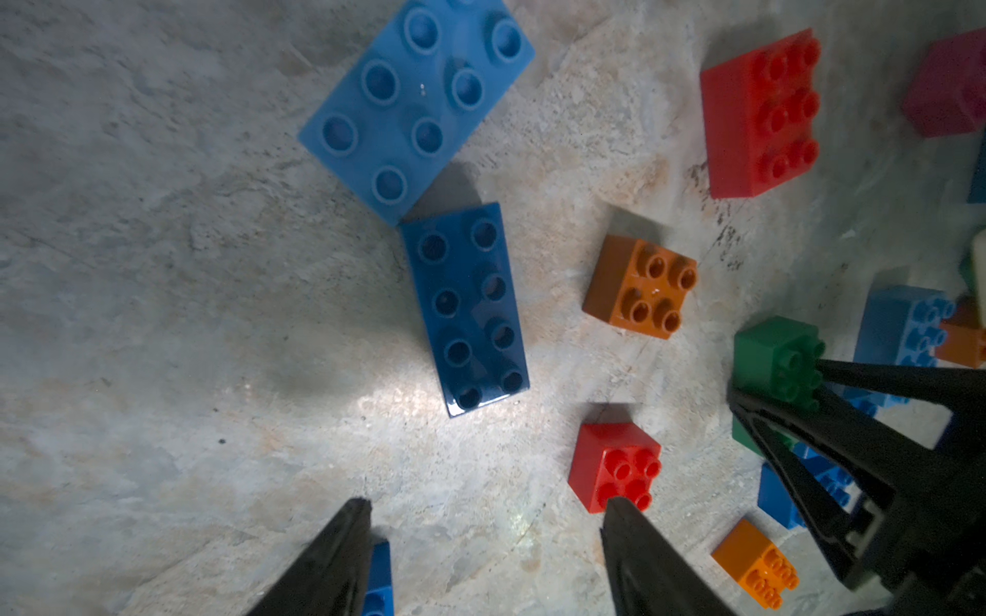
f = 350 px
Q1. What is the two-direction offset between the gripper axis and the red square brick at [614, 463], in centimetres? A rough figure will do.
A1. right by 6, down by 3

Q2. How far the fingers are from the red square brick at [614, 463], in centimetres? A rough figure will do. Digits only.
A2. 8

